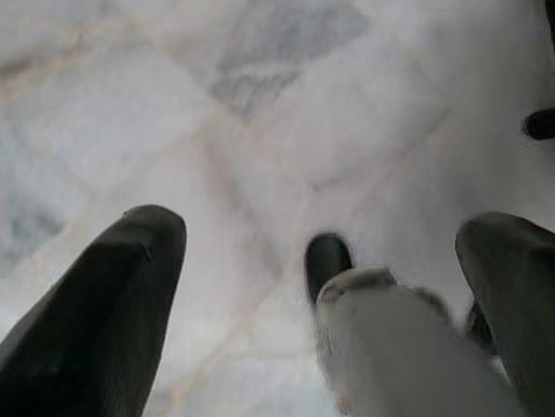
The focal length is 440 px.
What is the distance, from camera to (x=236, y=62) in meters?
0.652

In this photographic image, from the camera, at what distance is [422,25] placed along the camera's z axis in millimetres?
643

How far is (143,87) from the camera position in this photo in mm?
660

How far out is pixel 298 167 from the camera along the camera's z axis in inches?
25.58

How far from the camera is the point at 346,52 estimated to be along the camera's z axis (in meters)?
0.646

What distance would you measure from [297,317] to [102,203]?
1.106 ft

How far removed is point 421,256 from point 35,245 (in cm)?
57.5

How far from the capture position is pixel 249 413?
653 millimetres

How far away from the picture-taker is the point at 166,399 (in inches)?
25.90

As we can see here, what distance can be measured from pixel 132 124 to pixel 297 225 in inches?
11.40

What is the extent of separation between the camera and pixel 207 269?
2.140ft

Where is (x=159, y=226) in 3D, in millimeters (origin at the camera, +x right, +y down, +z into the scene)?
(-23, 3, 86)

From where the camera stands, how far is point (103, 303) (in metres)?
0.063

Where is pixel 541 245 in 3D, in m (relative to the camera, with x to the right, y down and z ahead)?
(0.047, 0.007, 0.075)

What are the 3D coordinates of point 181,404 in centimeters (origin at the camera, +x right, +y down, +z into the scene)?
(-14.0, 29.0, 65.7)

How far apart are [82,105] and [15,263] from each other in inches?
10.13

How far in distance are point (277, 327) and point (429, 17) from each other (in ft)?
1.694

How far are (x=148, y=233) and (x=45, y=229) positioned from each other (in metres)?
0.673
